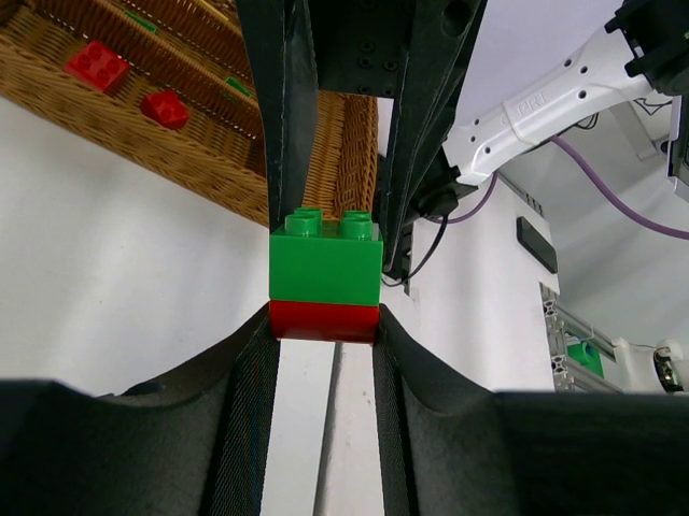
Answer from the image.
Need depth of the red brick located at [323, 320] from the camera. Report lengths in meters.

Looks like 0.125 m.

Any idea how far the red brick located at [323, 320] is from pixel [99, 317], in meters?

Approximately 0.282 m.

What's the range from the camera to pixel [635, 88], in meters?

Pixel [635, 88] sits about 0.372 m away.

